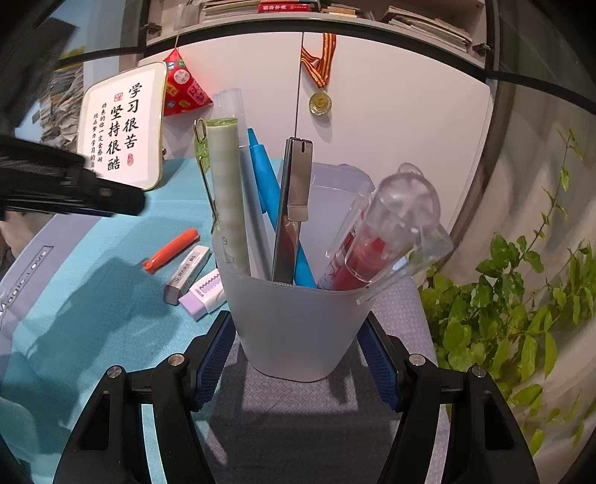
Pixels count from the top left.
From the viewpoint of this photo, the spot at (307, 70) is 0.408 m away.
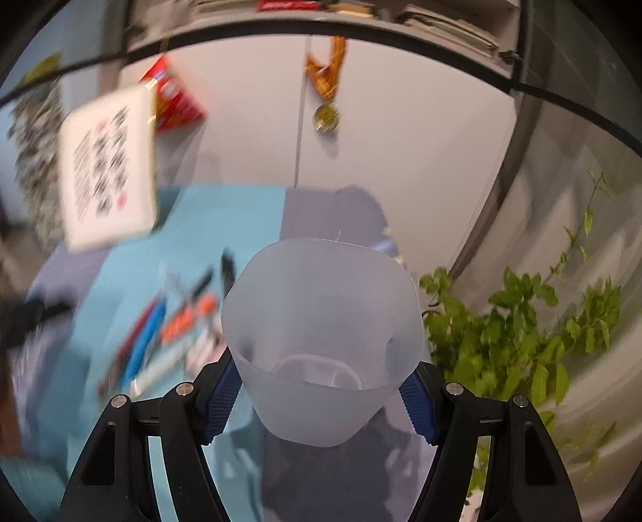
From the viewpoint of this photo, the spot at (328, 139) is 0.506 m away.
